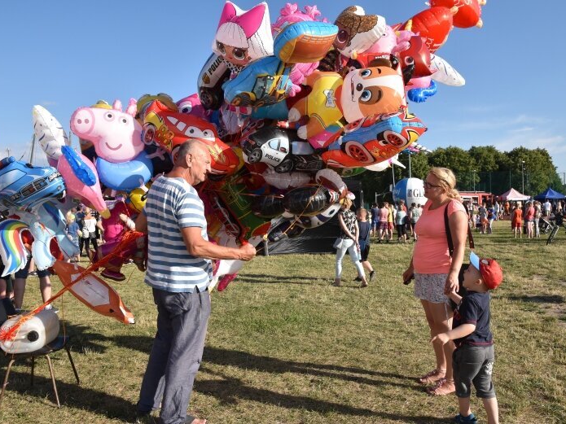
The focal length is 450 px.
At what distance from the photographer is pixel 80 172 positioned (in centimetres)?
352

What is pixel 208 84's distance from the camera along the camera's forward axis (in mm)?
3762

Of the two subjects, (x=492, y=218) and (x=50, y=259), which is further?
(x=492, y=218)

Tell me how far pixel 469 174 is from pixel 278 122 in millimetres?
49140

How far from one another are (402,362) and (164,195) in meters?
2.84

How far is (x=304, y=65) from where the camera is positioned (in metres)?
3.71

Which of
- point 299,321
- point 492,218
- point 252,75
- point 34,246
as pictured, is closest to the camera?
point 252,75

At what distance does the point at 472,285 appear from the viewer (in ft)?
9.41

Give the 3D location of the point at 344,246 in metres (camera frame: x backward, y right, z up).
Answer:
(-8.46, 1.14, -0.65)

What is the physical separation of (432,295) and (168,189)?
2.17 meters

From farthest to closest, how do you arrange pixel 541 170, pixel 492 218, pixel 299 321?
pixel 541 170 > pixel 492 218 > pixel 299 321

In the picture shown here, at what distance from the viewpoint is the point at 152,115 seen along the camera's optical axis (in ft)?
12.1

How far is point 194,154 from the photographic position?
2.87 m

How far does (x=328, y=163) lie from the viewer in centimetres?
374

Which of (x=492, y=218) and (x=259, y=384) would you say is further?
(x=492, y=218)

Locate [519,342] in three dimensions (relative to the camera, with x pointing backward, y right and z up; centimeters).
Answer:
(-476, 249, -137)

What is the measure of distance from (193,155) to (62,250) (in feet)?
6.39

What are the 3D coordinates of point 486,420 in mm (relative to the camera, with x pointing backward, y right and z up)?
(-3160, 1423, -1457)

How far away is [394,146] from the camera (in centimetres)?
335

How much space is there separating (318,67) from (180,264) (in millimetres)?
2155

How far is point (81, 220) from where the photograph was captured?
41.4 ft

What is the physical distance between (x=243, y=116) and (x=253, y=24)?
804 millimetres

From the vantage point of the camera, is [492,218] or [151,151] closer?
[151,151]
